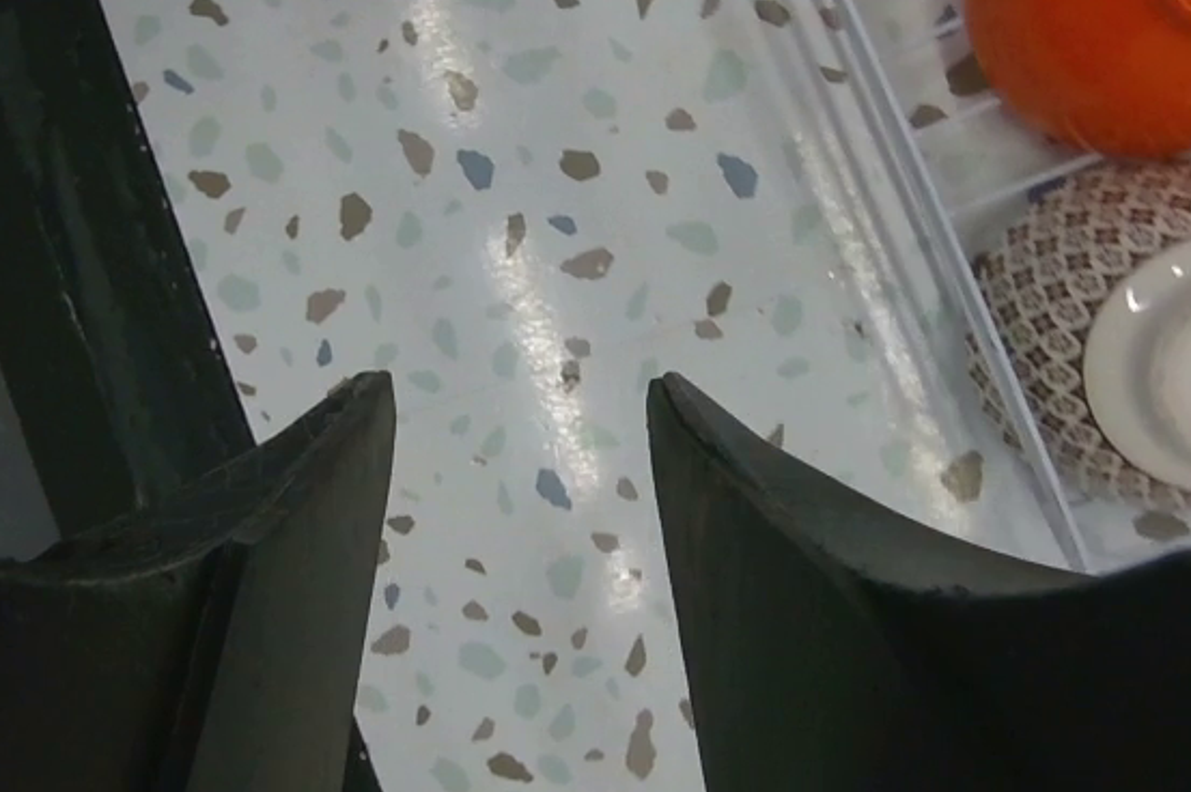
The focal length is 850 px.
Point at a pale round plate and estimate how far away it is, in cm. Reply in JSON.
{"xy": [1142, 341], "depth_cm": 22.7}
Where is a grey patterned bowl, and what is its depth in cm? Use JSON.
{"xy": [1084, 235], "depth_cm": 24.9}
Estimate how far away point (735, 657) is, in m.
0.09
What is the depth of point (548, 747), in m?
0.36
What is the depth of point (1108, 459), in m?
0.24
